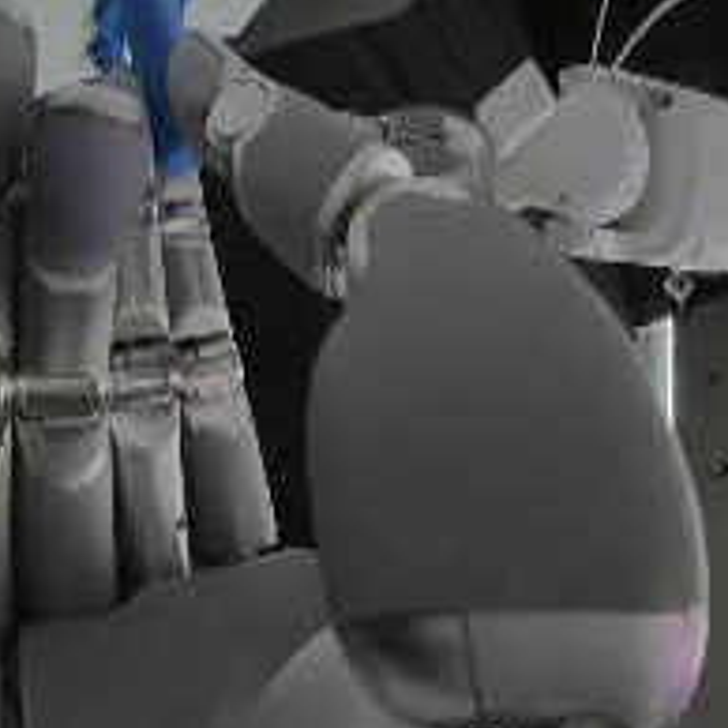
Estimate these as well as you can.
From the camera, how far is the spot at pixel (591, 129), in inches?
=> It's roughly 10.5 in from the lens.
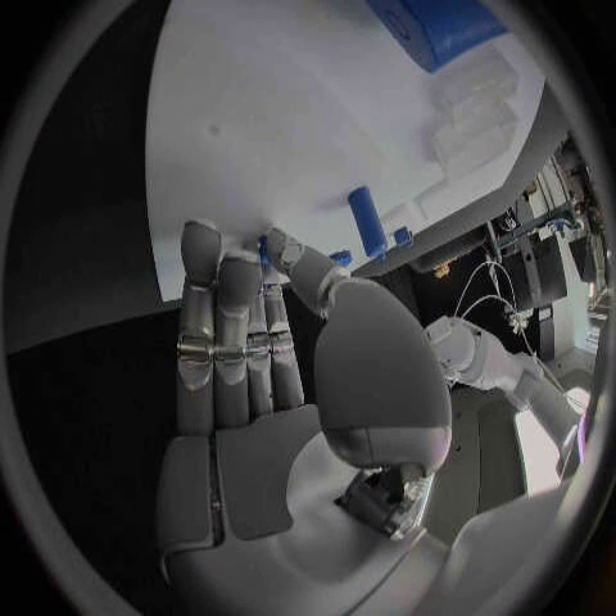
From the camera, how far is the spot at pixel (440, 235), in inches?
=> It's roughly 14.7 in from the lens.
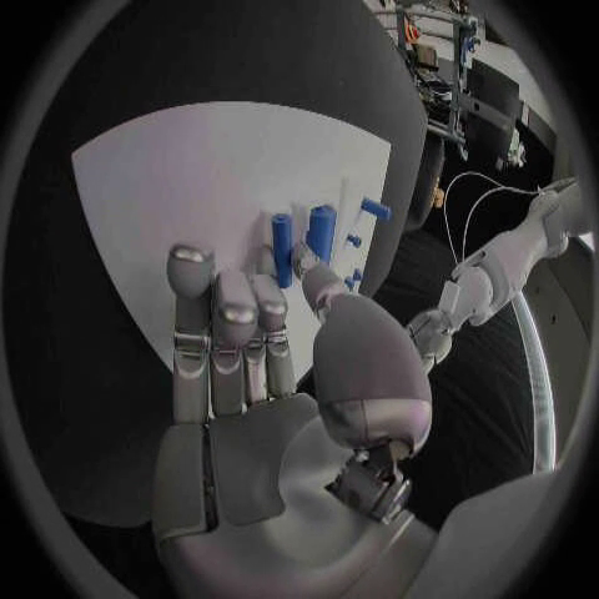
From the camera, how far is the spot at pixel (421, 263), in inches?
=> It's roughly 59.1 in from the lens.
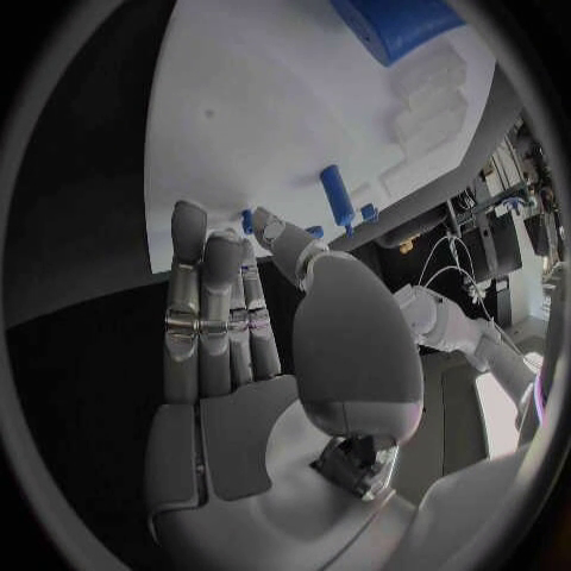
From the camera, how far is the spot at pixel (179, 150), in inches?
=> It's roughly 2.4 in from the lens.
